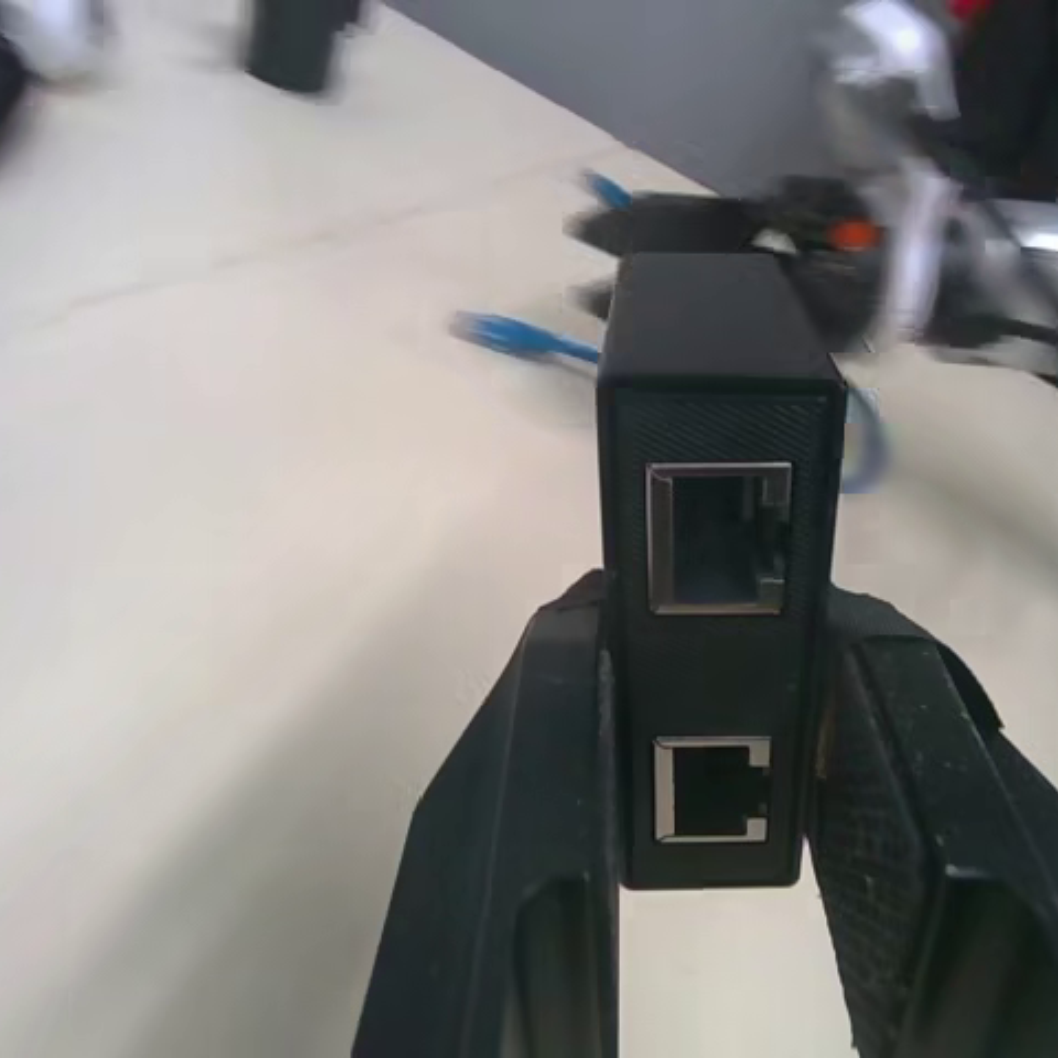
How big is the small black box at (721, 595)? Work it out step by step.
True span ≈ 7.2 cm
Edge pixels: (721, 256), (721, 884)
Span in the image = 884 - 256 = 628 px
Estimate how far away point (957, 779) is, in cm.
6.3
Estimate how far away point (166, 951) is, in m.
0.158
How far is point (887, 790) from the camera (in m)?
0.065
